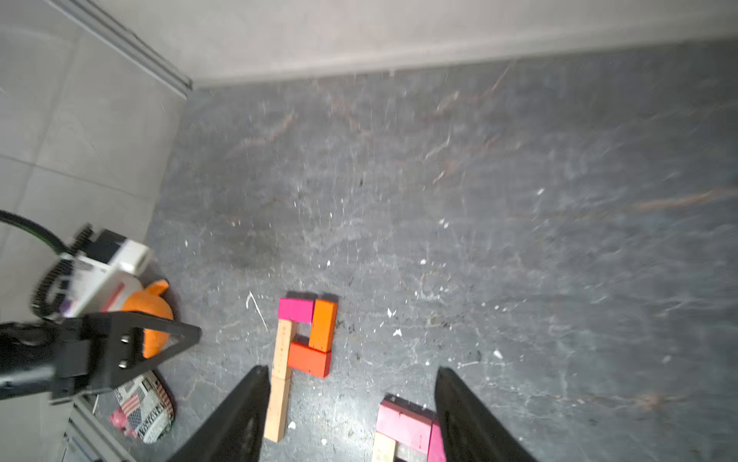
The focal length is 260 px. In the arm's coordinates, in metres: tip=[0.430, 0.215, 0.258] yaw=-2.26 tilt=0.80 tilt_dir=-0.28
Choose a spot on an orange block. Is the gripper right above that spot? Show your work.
Orange block: at (324, 313)
Where the gripper would land: (433, 326)
Offset right in the image ≈ -0.144 m
Offset up in the image ≈ 0.011 m
Image right, in the arm's axes = (cos(yaw), sin(yaw)) = (cos(-2.26), sin(-2.26)) = (-0.636, -0.772)
Image up, in the arm's axes = (-sin(yaw), cos(yaw)) = (0.772, -0.636)
Move = offset right · image right + offset up · image up = -0.144 · (-0.636, -0.772) + 0.011 · (0.772, -0.636) = (0.100, 0.104) m
Goal = tip + move = (0.430, 0.215) + (0.100, 0.104) = (0.530, 0.319) m
Length of the move = √(0.100² + 0.104²) = 0.144 m
Lined up (within 0.02 m)? 0.144 ≥ 0.02, so no
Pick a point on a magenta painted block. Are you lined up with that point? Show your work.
Magenta painted block: at (296, 310)
Where the gripper would land: (433, 326)
Offset right in the image ≈ -0.190 m
Offset up in the image ≈ 0.014 m
Image right, in the arm's axes = (cos(yaw), sin(yaw)) = (cos(-2.26), sin(-2.26)) = (-0.636, -0.772)
Image up, in the arm's axes = (-sin(yaw), cos(yaw)) = (0.772, -0.636)
Move = offset right · image right + offset up · image up = -0.190 · (-0.636, -0.772) + 0.014 · (0.772, -0.636) = (0.132, 0.138) m
Goal = tip + move = (0.430, 0.215) + (0.132, 0.138) = (0.562, 0.353) m
Length of the move = √(0.132² + 0.138²) = 0.191 m
Lined up (within 0.02 m)? 0.191 ≥ 0.02, so no
